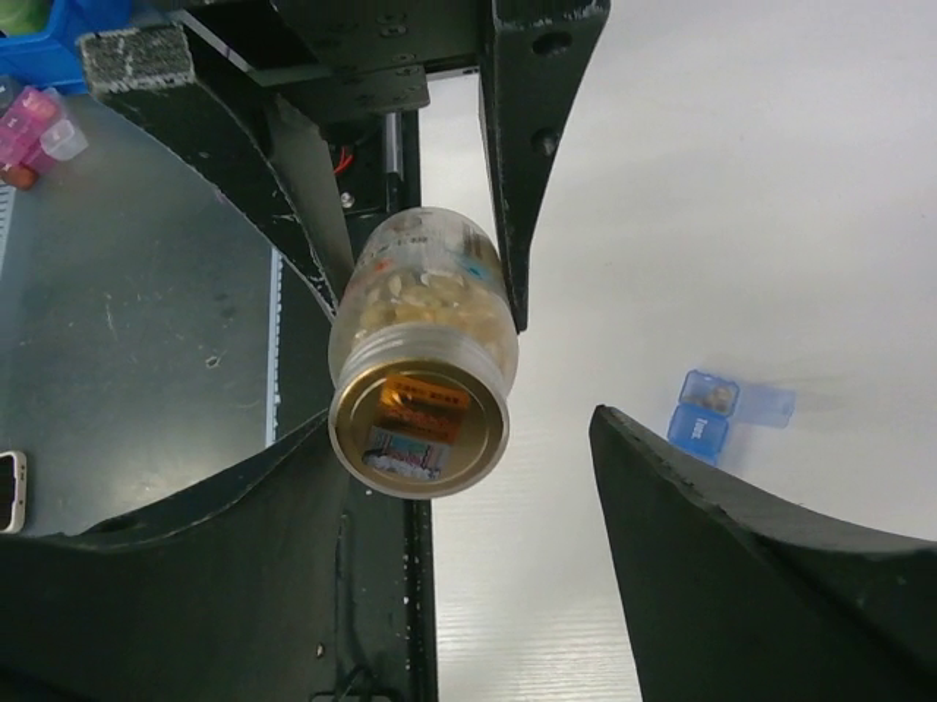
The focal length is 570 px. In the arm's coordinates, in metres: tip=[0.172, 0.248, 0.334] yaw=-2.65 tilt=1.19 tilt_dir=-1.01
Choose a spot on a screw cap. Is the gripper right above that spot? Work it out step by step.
Screw cap: at (420, 424)
Where the gripper would land: (466, 409)
Offset right in the picture ≈ -0.004 m
Offset up in the picture ≈ -0.008 m
Picture right, in the arm's axes = (cos(yaw), sin(yaw)) = (cos(-2.65), sin(-2.65)) = (-0.882, -0.472)
Picture up, in the arm's axes = (-sin(yaw), cos(yaw)) = (0.472, -0.882)
Move = offset right × picture right + offset up × picture up = -0.004 × (-0.882, -0.472) + (-0.008) × (0.472, -0.882) = (0.000, 0.009) m
Goal = tip + move = (0.172, 0.248) + (0.000, 0.009) = (0.172, 0.257) m
Distance to move = √(0.000² + 0.009²) = 0.009 m
Lined up (within 0.02 m)? 0.009 < 0.02, so yes
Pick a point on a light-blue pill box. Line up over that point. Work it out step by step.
Light-blue pill box: at (715, 410)
Where the gripper would land: (466, 409)
Offset right in the picture ≈ 0.130 m
Offset up in the picture ≈ 0.047 m
Picture right, in the arm's axes = (cos(yaw), sin(yaw)) = (cos(-2.65), sin(-2.65)) = (-0.882, -0.472)
Picture up, in the arm's axes = (-sin(yaw), cos(yaw)) = (0.472, -0.882)
Move = offset right × picture right + offset up × picture up = 0.130 × (-0.882, -0.472) + 0.047 × (0.472, -0.882) = (-0.092, -0.103) m
Goal = tip + move = (0.172, 0.248) + (-0.092, -0.103) = (0.080, 0.145) m
Distance to move = √((-0.092)² + (-0.103)²) = 0.138 m
Lined up to begin with (within 0.02 m)? 0.138 ≥ 0.02, so no
